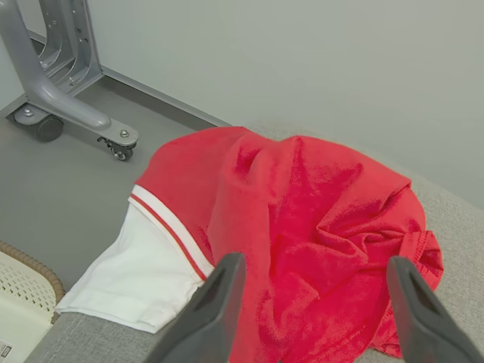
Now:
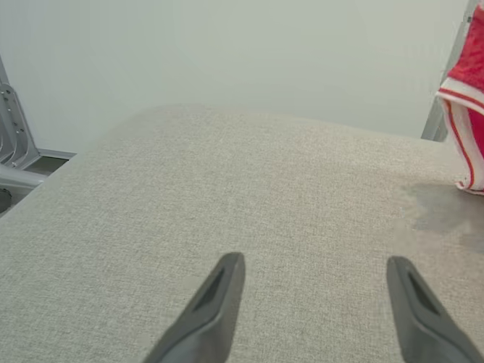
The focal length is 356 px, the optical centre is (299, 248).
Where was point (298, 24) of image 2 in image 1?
out of view
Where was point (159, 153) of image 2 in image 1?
hidden
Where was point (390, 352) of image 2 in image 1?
out of view
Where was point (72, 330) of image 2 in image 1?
out of view
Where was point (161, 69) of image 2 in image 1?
[277, 17]
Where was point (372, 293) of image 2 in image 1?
out of view
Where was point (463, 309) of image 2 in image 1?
out of view
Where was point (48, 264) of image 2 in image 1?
out of view
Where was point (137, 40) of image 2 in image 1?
out of view
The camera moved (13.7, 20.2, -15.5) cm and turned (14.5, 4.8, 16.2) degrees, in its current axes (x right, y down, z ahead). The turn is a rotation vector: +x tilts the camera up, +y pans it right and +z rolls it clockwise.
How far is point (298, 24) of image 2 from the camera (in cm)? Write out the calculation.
Same point in image 1: out of view, so can't triangulate
Estimated depth ≈ 67.4 cm
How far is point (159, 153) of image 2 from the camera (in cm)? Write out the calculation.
Same point in image 1: hidden, so can't triangulate
Estimated depth ≈ 39.0 cm
